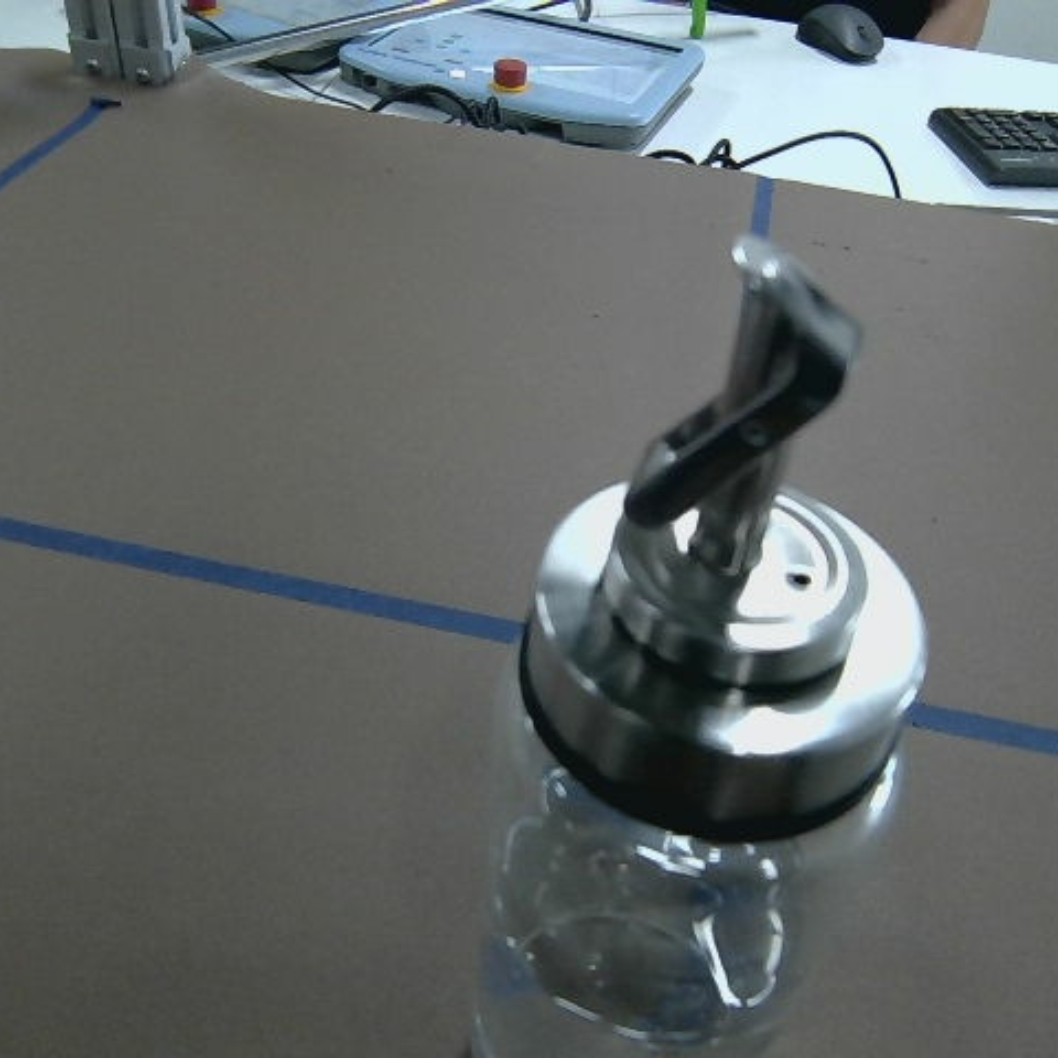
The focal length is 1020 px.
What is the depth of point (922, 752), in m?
0.322
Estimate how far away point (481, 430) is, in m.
0.422
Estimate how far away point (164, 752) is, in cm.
29.7
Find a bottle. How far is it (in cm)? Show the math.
Pixel: (715, 673)
Endpoints: (528, 628), (906, 709)
Apparent size = √((906 - 528)² + (709 - 628)²) = 387 px
Real size ≈ 4.8 cm
Depth = focal length × real size / apparent size = 1020 × 4.8 / 387 = 12.7 cm
